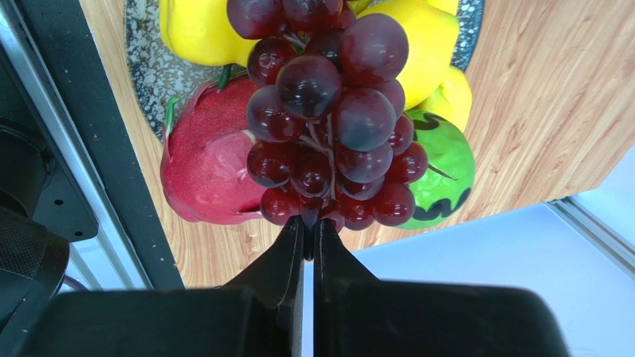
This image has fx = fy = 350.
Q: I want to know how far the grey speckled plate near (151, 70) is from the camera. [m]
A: 0.224 m
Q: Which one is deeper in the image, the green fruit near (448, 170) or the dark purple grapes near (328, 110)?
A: the green fruit
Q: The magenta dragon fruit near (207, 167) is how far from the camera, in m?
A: 0.201 m
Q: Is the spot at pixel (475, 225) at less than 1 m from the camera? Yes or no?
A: yes
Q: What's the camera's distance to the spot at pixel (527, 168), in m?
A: 0.500 m
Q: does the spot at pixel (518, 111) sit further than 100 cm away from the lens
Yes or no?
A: no
